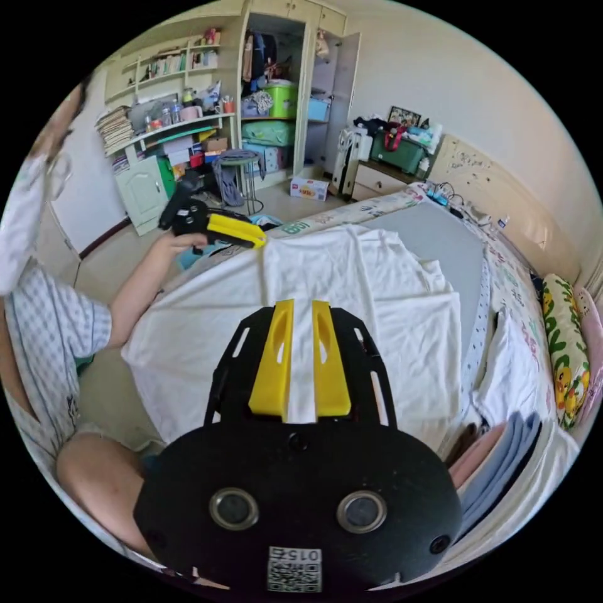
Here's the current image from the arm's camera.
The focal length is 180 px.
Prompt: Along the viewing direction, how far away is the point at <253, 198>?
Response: 1993mm

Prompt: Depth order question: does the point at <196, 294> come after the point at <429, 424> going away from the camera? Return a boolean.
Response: True

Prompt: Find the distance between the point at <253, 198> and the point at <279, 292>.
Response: 2174mm

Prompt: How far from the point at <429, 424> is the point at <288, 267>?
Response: 498mm

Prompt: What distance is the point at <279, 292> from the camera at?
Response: 408mm

